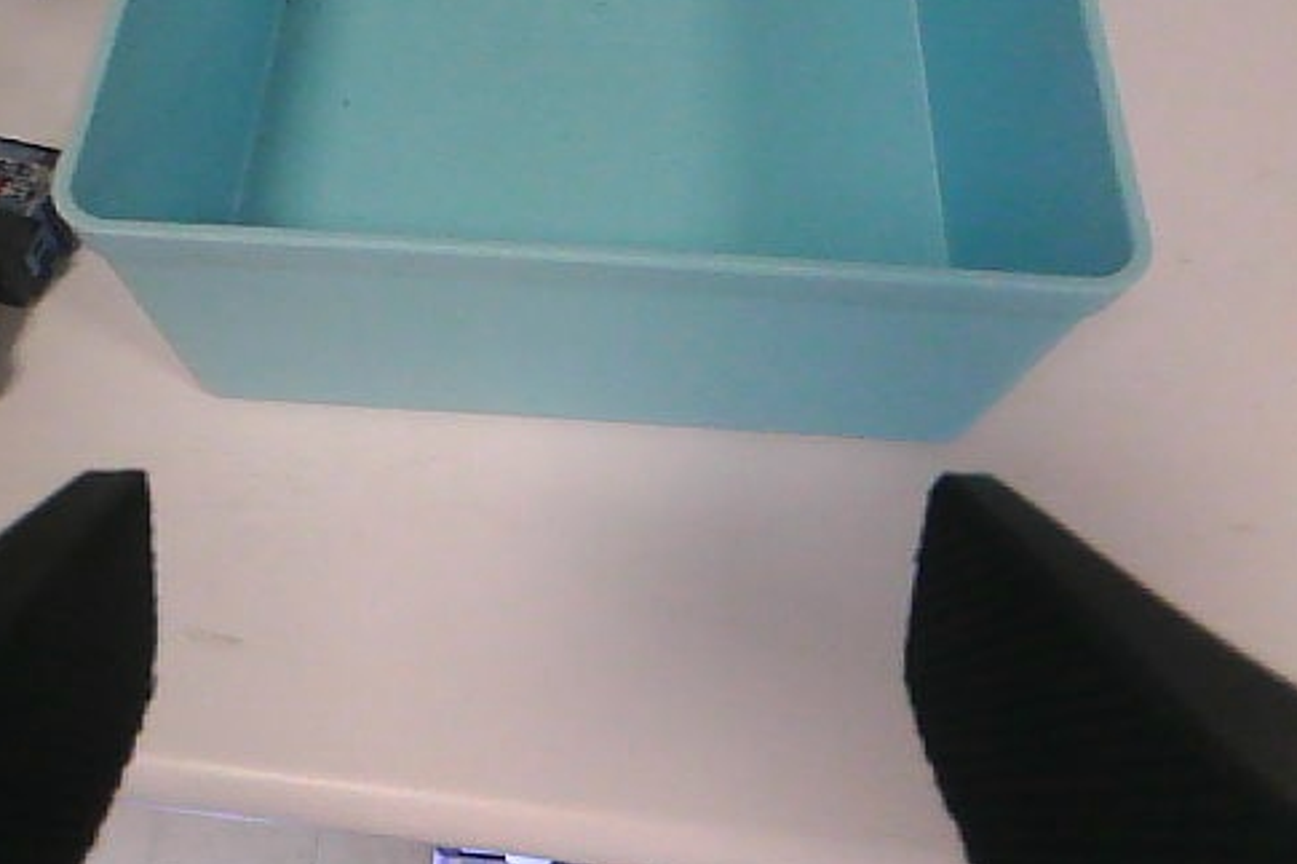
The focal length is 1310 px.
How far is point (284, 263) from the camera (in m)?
0.292
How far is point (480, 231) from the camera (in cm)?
40.2
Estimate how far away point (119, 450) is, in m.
0.369
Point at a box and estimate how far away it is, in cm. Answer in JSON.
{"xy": [605, 41], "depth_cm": 44.2}
